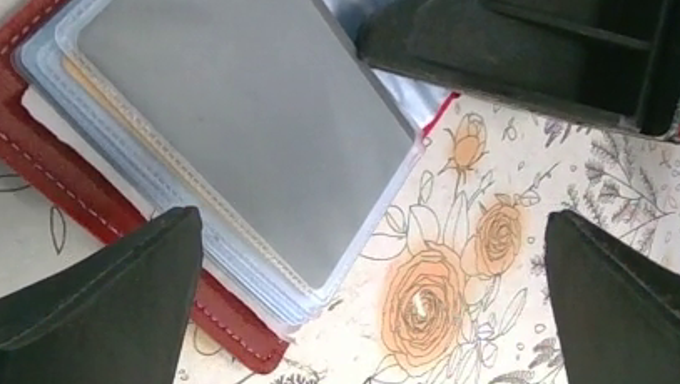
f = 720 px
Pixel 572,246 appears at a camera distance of 13 cm.
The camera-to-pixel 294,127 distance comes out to 18 cm.
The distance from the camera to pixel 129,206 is 16 cm.
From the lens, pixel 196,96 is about 16 cm away.
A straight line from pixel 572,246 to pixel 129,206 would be 9 cm long.
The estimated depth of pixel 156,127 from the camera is 16 cm.
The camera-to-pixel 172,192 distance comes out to 16 cm.
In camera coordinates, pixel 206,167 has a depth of 16 cm.
